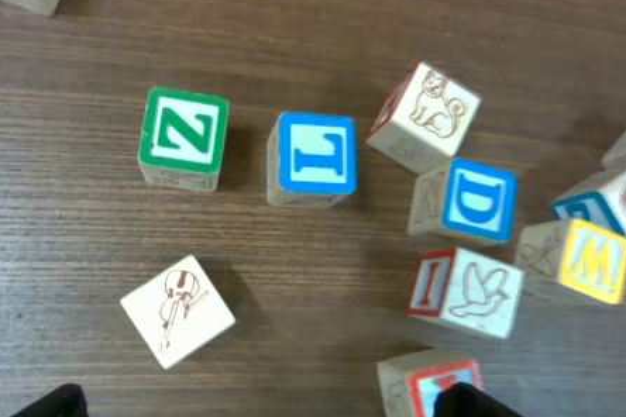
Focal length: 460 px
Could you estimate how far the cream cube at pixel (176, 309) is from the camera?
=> I'd estimate 16.4 cm.
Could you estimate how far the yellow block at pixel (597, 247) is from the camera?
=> I'd estimate 18.8 cm.
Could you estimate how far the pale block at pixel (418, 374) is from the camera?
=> I'd estimate 17.2 cm.
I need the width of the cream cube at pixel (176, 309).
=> It measures about 3.0 cm.
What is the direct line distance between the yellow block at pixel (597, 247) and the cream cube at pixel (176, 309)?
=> 17.2 cm or so.
